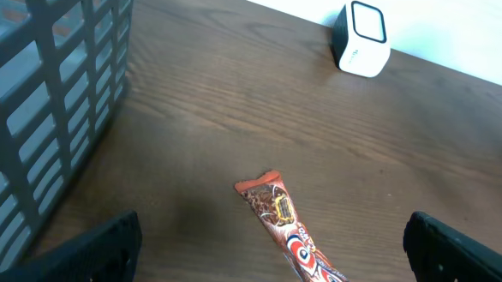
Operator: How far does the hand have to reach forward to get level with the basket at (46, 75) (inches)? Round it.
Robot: 2in
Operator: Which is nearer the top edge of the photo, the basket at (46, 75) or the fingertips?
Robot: the basket at (46, 75)
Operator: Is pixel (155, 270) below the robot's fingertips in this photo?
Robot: yes
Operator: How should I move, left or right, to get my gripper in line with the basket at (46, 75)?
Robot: left
